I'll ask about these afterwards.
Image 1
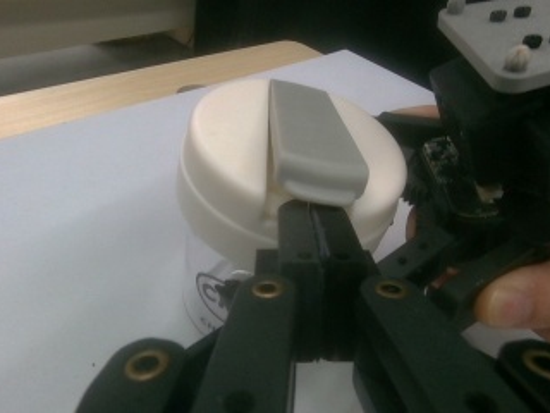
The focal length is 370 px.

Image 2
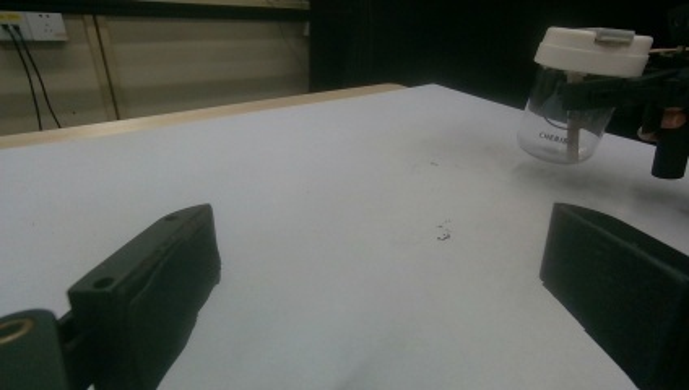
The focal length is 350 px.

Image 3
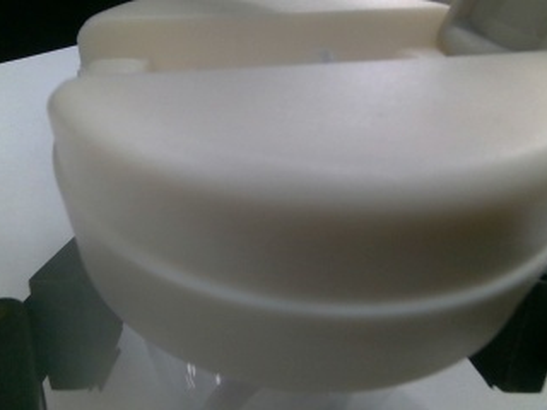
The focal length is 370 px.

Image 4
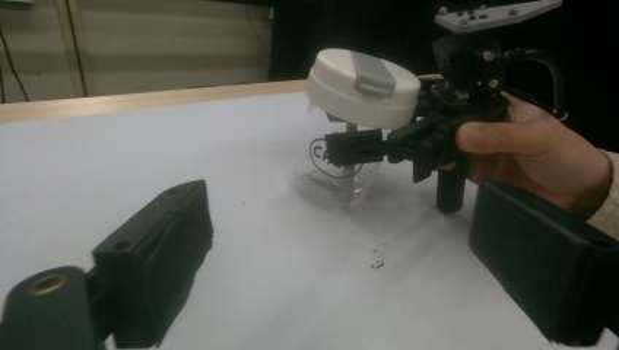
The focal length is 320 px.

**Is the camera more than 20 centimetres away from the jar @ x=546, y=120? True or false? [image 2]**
True

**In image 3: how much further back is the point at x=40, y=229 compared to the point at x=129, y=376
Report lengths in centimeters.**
Approximately 5.1 centimetres.

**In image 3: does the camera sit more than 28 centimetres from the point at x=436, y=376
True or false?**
False

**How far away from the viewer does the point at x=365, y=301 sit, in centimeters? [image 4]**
The point at x=365, y=301 sits about 20.2 centimetres away.

